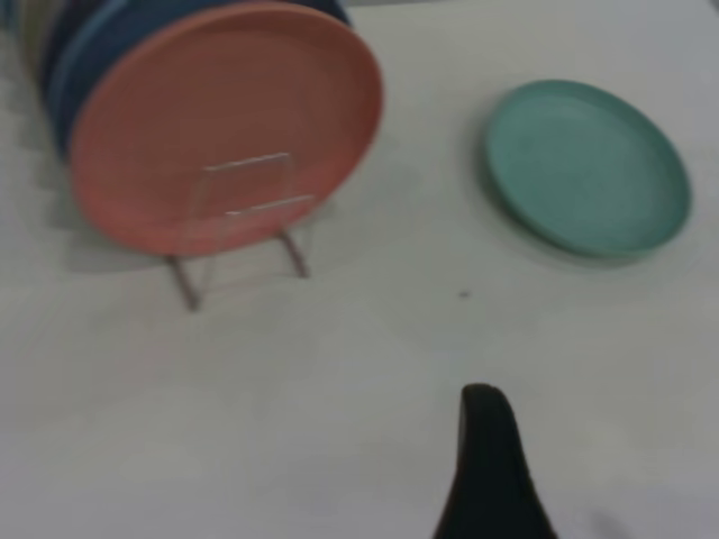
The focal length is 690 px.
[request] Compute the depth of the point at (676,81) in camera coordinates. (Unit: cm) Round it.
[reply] about 74 cm
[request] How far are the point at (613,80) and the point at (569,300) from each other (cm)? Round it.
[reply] about 29 cm
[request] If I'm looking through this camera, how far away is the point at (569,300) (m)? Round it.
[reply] about 0.56 m
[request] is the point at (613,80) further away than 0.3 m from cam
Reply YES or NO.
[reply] YES
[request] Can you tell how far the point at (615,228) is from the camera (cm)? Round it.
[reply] about 60 cm
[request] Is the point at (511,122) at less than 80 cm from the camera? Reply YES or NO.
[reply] YES
